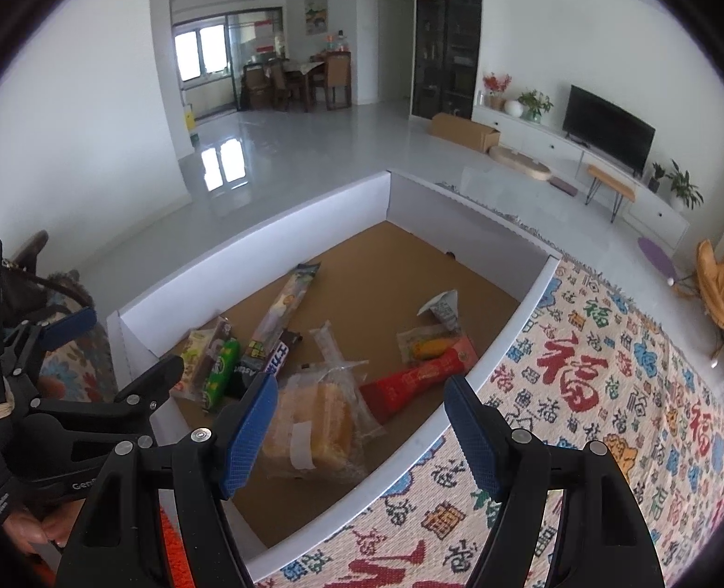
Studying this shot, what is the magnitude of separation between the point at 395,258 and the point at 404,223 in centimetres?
8.4

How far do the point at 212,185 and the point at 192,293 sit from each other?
1987 millimetres

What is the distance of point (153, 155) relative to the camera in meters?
1.223

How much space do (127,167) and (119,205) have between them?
0.235 m

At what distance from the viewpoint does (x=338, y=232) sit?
0.456m

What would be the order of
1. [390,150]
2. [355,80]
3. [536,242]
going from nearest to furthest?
1. [536,242]
2. [390,150]
3. [355,80]

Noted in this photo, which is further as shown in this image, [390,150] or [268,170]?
[390,150]

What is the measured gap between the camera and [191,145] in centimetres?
236.0

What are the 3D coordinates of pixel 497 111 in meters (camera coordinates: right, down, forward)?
(1.307, -1.761, 2.142)

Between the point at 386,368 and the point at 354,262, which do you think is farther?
the point at 354,262

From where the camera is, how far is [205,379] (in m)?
0.291

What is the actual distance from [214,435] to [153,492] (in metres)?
0.032

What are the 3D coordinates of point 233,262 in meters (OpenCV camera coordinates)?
(-0.162, -0.041, 0.339)

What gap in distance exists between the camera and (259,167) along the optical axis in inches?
79.97

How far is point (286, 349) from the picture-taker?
312 mm

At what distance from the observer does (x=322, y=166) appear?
2.005 metres

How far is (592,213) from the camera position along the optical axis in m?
1.703

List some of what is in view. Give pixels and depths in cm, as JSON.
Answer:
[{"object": "dining table", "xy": [301, 71], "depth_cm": 287.5}]
